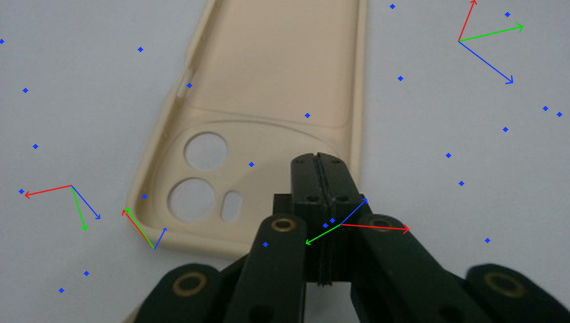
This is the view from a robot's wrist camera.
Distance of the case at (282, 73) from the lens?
Around 0.142 m.
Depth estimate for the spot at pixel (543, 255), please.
Around 0.108 m.
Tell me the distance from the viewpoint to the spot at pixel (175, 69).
Around 0.142 m.
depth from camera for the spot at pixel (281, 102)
Around 0.135 m.
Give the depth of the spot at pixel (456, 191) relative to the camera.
Around 0.118 m.
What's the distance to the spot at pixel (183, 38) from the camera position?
Around 0.151 m.
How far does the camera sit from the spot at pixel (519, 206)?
Around 0.115 m.
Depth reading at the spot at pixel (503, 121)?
Around 0.132 m.
